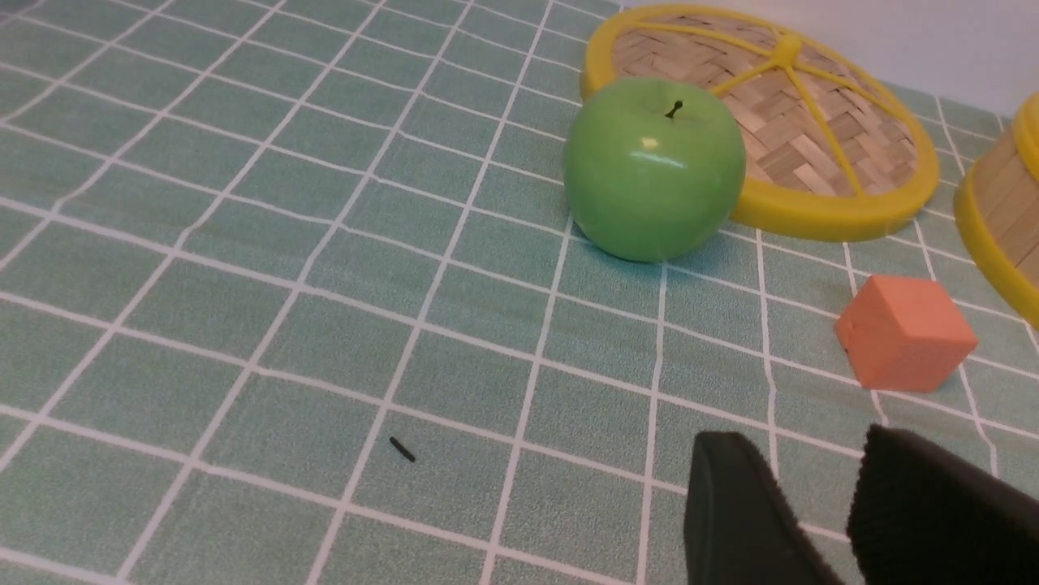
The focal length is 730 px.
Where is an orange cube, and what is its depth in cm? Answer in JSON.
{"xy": [907, 338], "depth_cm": 29.2}
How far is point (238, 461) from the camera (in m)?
0.229
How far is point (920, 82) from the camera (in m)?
0.524
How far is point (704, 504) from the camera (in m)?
0.099
